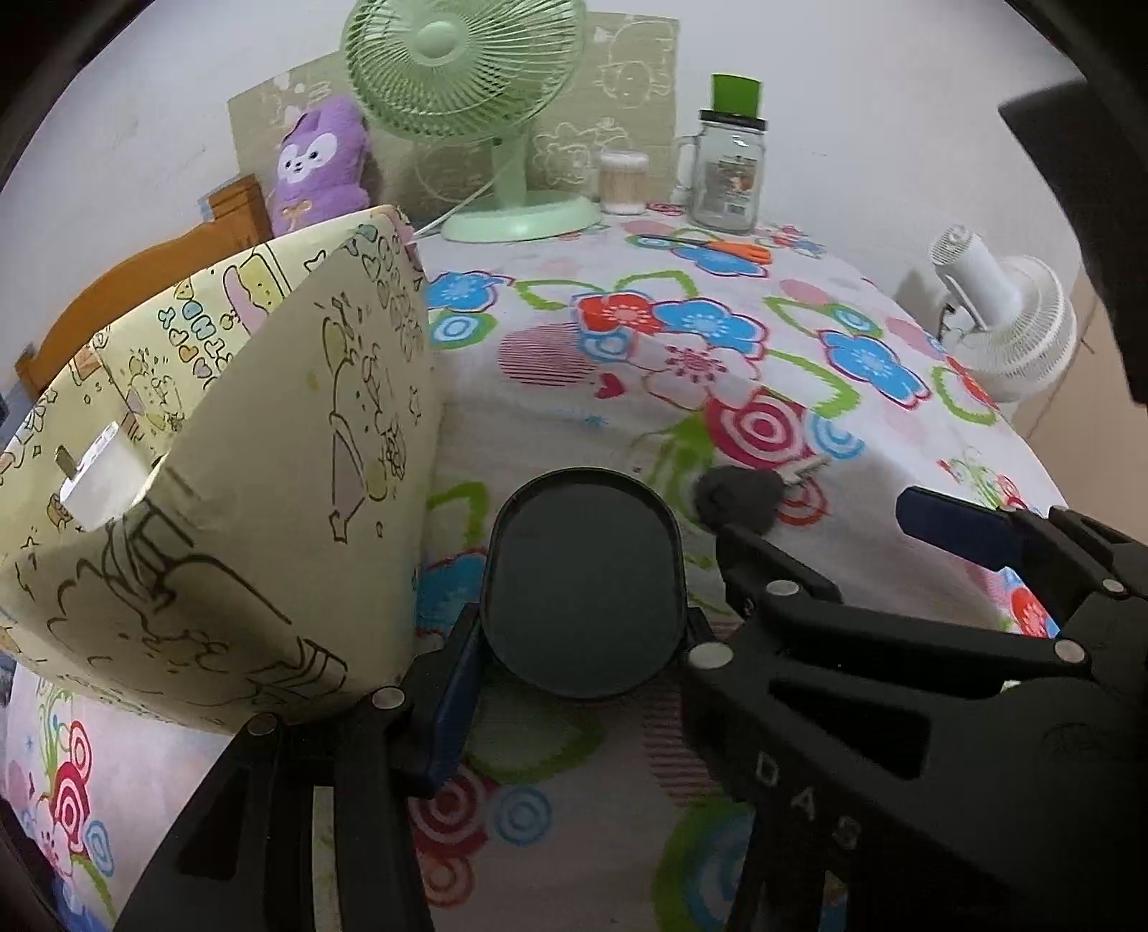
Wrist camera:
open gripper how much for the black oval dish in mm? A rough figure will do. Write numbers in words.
fifty-six millimetres
